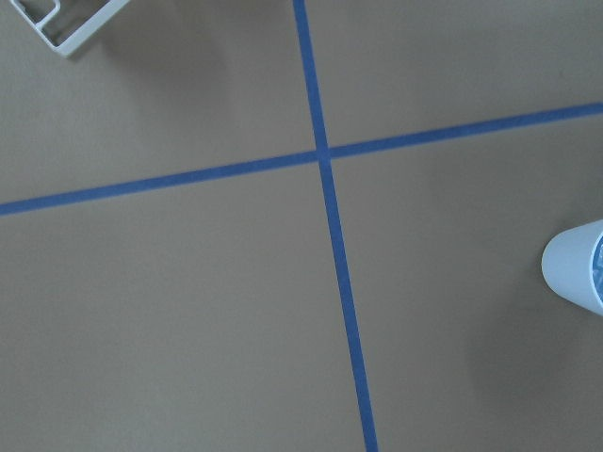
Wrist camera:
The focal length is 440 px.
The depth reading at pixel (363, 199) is 0.37 meters.
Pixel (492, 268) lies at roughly 0.36 meters from the camera.
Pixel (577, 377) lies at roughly 0.36 meters from the camera.
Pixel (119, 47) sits 0.37 meters from the camera.
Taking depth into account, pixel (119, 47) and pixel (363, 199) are 0.24 meters apart.
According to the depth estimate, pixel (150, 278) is 0.37 meters from the camera.
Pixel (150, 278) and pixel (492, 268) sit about 0.28 meters from each other.
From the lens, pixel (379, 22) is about 0.37 meters away.
